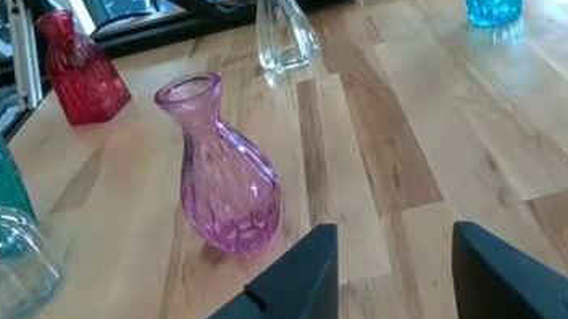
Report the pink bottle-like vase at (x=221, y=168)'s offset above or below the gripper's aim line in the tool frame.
5.8 cm down
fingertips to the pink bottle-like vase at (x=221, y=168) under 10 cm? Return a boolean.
False
